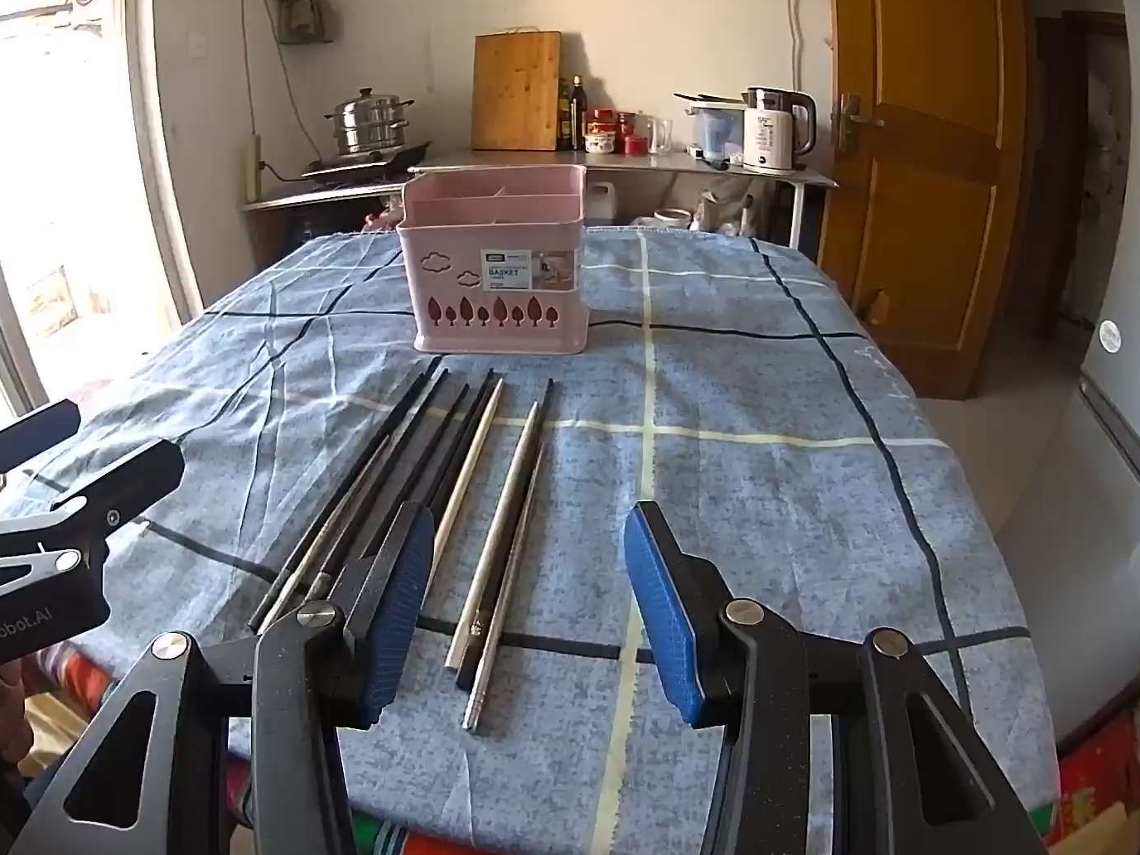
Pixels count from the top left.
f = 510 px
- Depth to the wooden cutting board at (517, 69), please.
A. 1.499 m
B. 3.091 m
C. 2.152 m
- A
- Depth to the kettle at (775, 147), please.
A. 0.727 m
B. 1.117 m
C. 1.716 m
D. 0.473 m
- B
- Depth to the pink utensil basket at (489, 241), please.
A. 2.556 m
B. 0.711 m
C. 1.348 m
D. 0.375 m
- D
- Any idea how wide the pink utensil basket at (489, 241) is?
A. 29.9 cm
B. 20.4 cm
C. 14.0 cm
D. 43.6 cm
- C
